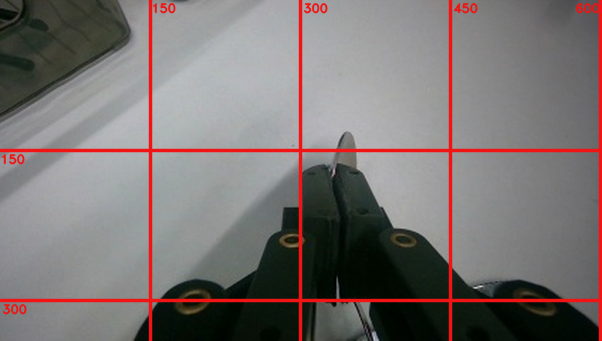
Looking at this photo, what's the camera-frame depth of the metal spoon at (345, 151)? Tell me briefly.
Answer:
Approximately 13.3 cm.
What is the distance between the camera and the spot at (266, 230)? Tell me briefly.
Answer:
12.2 cm, roughly.
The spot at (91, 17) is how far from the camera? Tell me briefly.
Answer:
13.3 cm, roughly.
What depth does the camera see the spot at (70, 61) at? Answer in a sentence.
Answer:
Its depth is about 13.6 cm.
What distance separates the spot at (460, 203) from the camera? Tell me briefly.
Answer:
Around 13.8 cm.
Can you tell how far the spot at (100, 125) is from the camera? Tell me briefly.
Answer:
Maybe 13.3 cm.
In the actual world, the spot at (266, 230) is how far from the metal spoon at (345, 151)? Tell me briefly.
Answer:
Estimated: 4.7 cm.
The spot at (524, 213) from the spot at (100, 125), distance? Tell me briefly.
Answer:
Somewhere around 19.4 cm.
